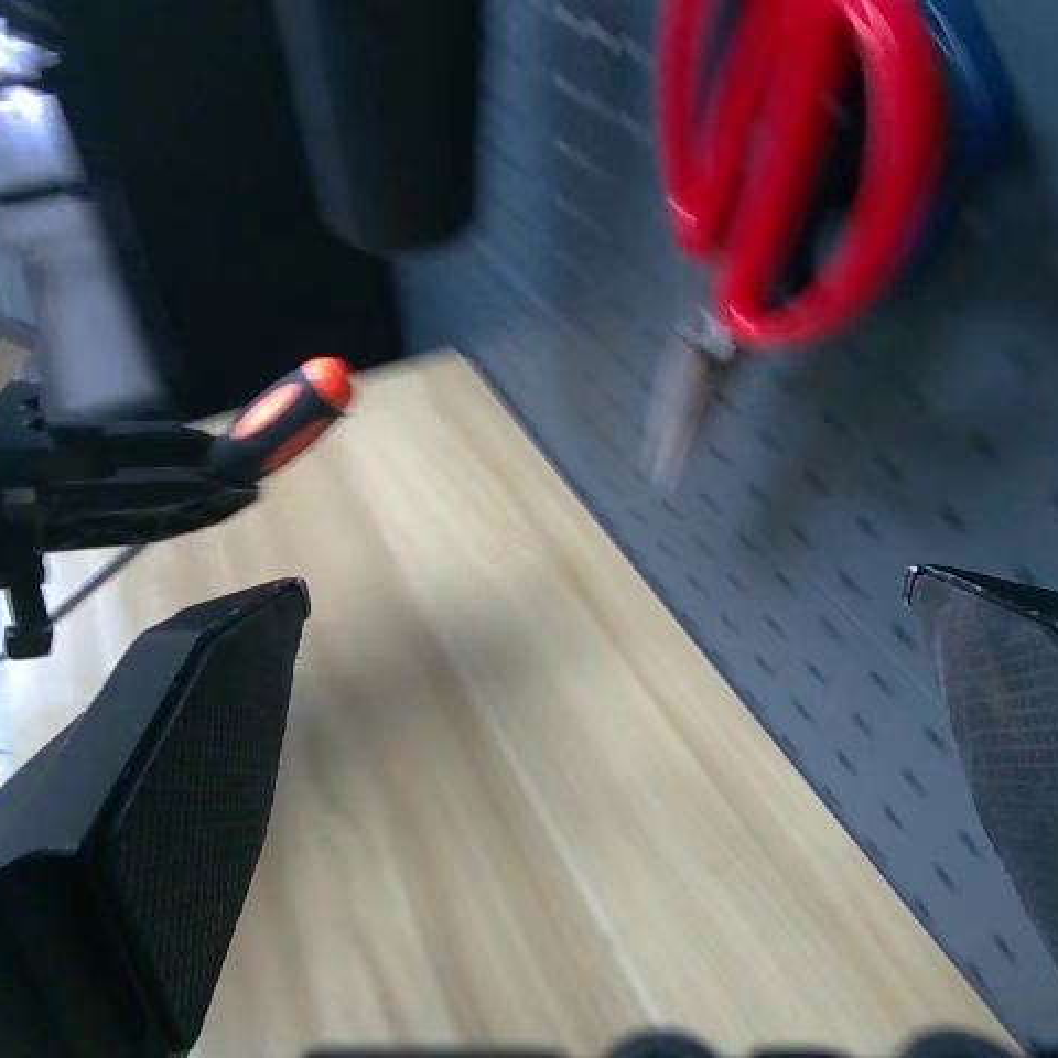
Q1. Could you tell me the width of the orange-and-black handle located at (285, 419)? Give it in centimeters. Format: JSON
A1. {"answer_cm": 2.6}

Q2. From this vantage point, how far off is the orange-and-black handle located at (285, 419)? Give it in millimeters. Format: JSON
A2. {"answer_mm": 306}

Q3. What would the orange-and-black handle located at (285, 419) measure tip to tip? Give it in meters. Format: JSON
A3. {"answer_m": 0.059}

